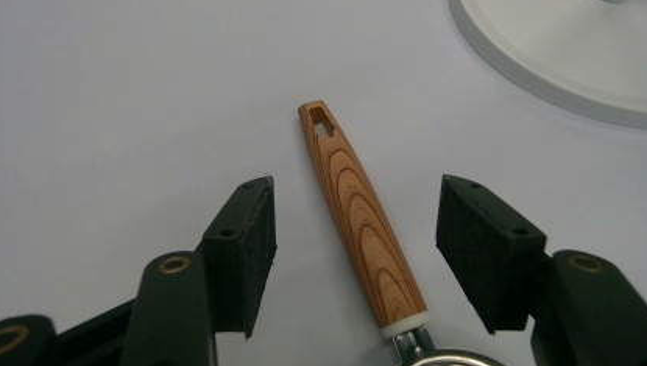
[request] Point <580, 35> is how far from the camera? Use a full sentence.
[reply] The estimated depth of point <580, 35> from the camera is 223 millimetres.
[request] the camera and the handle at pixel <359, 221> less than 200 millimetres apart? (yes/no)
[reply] yes
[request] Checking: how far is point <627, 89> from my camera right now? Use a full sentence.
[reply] The camera is separated from point <627, 89> by 201 millimetres.
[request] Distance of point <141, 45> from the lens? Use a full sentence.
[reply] Looking through the camera, point <141, 45> is about 216 millimetres away.
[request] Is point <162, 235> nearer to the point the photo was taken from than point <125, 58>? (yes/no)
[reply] yes
